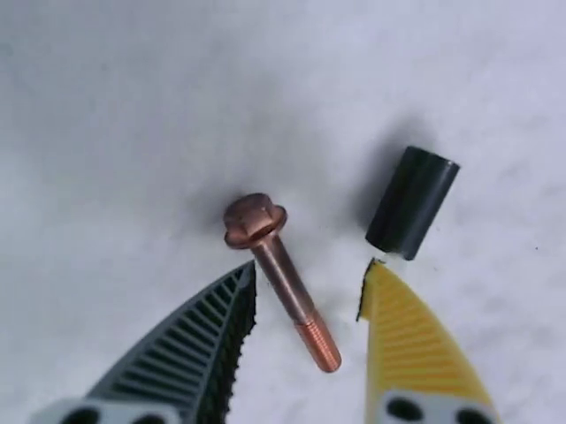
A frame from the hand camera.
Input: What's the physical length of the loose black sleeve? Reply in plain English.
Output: 3.6 centimetres, roughly.
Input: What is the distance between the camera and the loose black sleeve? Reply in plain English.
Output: About 13.3 centimetres from the camera.
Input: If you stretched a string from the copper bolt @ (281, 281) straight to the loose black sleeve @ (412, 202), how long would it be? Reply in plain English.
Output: It comes to 5.1 centimetres.
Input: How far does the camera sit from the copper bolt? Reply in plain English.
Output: 13.4 centimetres from the camera.
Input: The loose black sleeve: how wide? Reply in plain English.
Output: Something like 1.9 centimetres.
